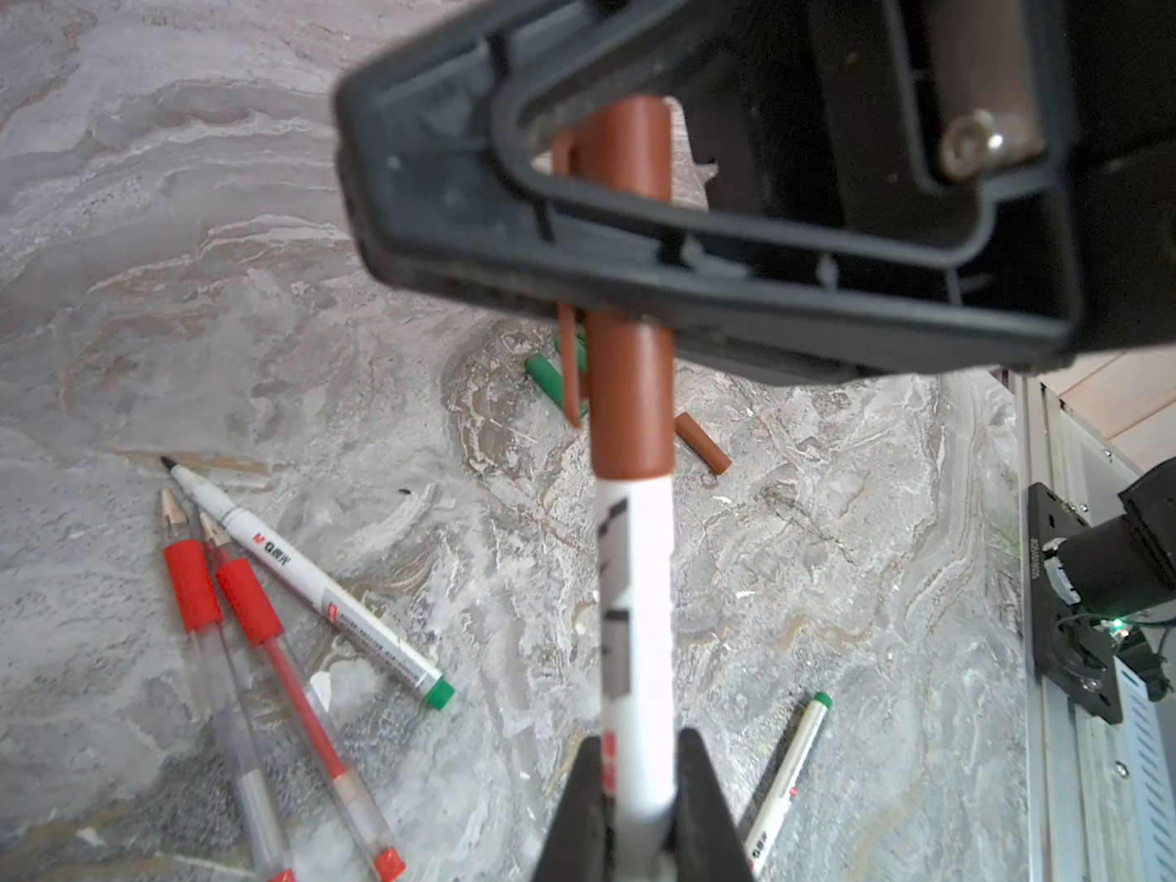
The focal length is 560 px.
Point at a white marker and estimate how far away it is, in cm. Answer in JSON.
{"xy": [250, 530], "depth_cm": 20.1}
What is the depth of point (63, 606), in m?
0.174
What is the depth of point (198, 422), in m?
0.219
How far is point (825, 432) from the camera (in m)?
0.408
